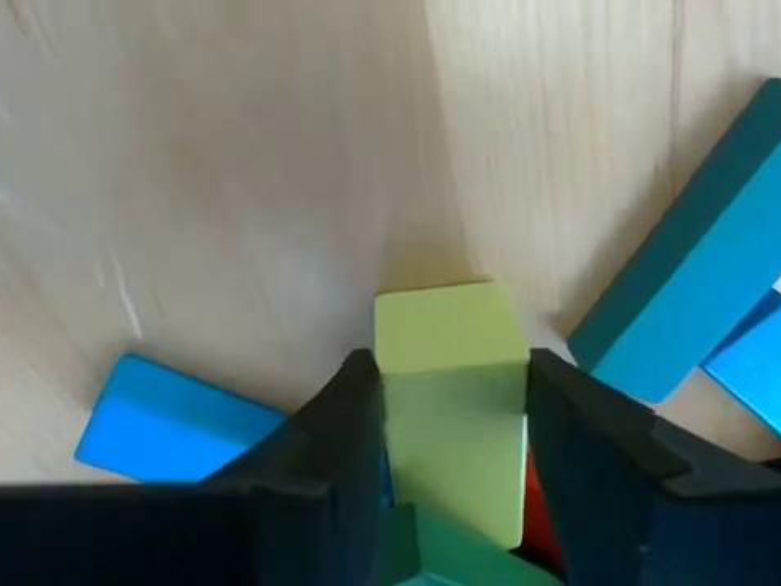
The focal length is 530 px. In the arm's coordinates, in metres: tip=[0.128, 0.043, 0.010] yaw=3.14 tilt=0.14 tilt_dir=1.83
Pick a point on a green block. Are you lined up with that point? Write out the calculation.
Green block: at (431, 552)
Where the gripper would land: (460, 383)
Offset right in the image ≈ -0.006 m
Offset up in the image ≈ -0.029 m
Image right, in the arm's axes = (cos(yaw), sin(yaw)) = (cos(3.14), sin(3.14)) = (-1.000, 0.002)
Image up, in the arm's axes = (-sin(yaw), cos(yaw)) = (-0.002, -1.000)
Move = offset right · image right + offset up · image up = -0.006 · (-1.000, 0.002) + (-0.029) · (-0.002, -1.000) = (0.006, 0.029) m
New position = tip + move = (0.128, 0.043) + (0.006, 0.029) = (0.134, 0.072) m
Distance to move = √(0.006² + 0.029²) = 0.030 m
Lined up (within 0.02 m)? 0.030 ≥ 0.02, so no
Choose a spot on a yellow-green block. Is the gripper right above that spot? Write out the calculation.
Yellow-green block: at (449, 336)
Where the gripper would land: (460, 383)
Offset right in the image ≈ -0.002 m
Offset up in the image ≈ 0.009 m
Image right, in the arm's axes = (cos(yaw), sin(yaw)) = (cos(3.14), sin(3.14)) = (-1.000, 0.002)
Image up, in the arm's axes = (-sin(yaw), cos(yaw)) = (-0.002, -1.000)
Move = offset right · image right + offset up · image up = -0.002 · (-1.000, 0.002) + 0.009 · (-0.002, -1.000) = (0.002, -0.009) m
New position = tip + move = (0.128, 0.043) + (0.002, -0.009) = (0.130, 0.034) m
Distance to move = √(0.002² + (-0.009)²) = 0.009 m
Lined up (within 0.02 m)? 0.009 < 0.02, so yes
